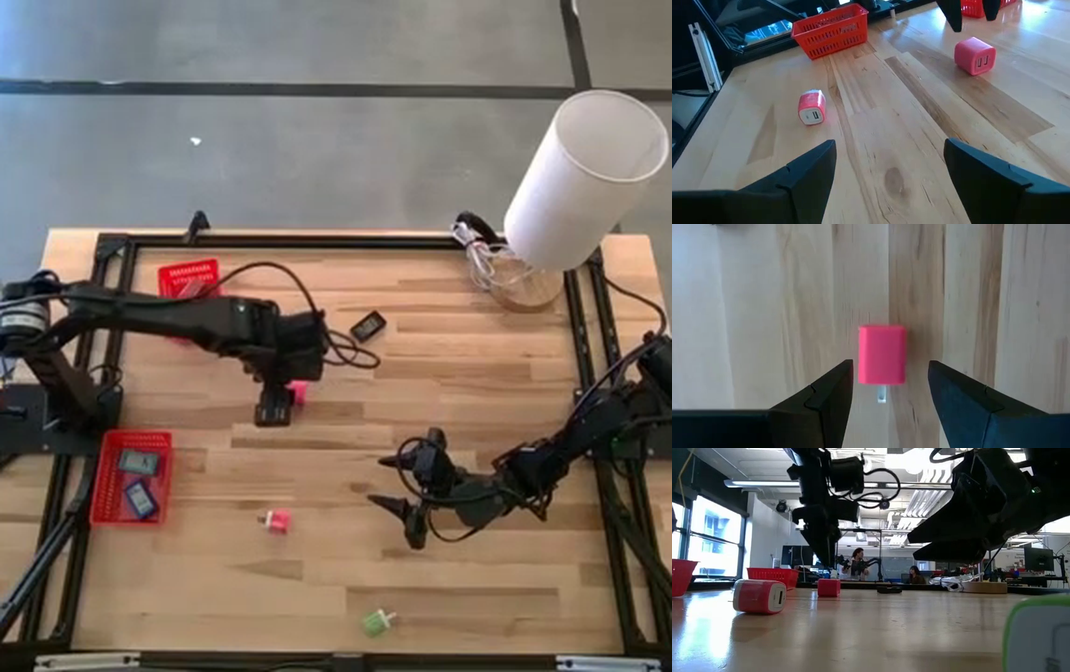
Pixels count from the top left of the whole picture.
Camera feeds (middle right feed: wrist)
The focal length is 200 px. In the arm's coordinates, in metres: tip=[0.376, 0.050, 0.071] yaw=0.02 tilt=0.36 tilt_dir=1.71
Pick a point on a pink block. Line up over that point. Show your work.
Pink block: at (882, 354)
Spot straight below the gripper: (889, 367)
Offset right in the picture ~ -0.005 m
Offset up in the picture ~ 0.009 m
Picture right, in the arm's axes = (cos(yaw), sin(yaw)) = (cos(0.02), sin(0.02)) = (1.000, 0.020)
Picture up, in the arm's axes = (-sin(yaw), cos(yaw)) = (-0.020, 1.000)
Move = offset right * picture right + offset up * picture up = -0.005 * (1.000, 0.020) + 0.009 * (-0.020, 1.000) = (-0.005, 0.009) m
New position = tip + move = (0.376, 0.050) + (-0.005, 0.009) = (0.371, 0.059) m
Length of the move = sqrt((-0.005)**2 + 0.009**2) = 0.010 m
Lined up before moving (within 0.02 m)? 0.010 < 0.02, so yes
